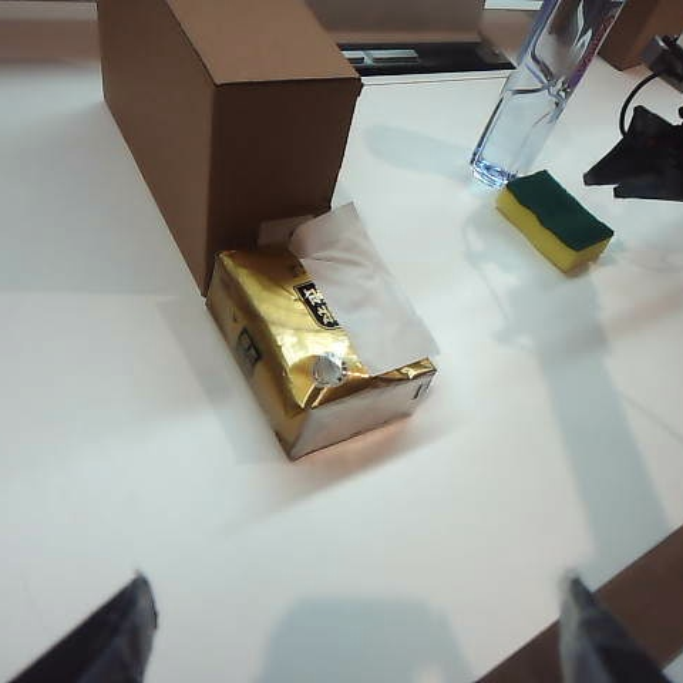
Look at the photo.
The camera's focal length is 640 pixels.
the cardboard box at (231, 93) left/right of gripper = left
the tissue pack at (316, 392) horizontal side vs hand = left
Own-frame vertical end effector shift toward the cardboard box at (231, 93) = up
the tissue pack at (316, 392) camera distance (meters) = 0.382
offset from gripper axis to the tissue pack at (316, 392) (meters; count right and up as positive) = [-0.054, -0.131]
